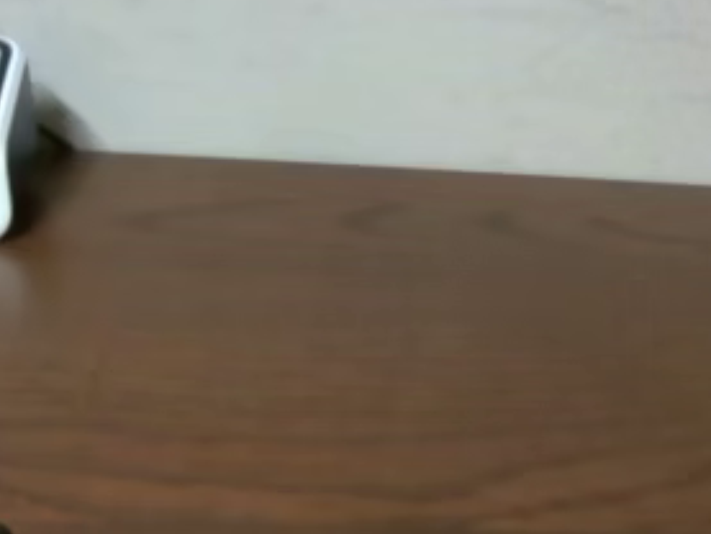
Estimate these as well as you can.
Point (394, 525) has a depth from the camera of 31.6 centimeters.
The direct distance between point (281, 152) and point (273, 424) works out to 29.5 centimeters.
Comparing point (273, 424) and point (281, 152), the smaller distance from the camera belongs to point (273, 424).
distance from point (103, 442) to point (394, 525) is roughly 12.8 centimeters
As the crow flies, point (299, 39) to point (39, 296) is 24.8 centimeters.
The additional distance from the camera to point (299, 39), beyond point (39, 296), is 12.7 centimeters.
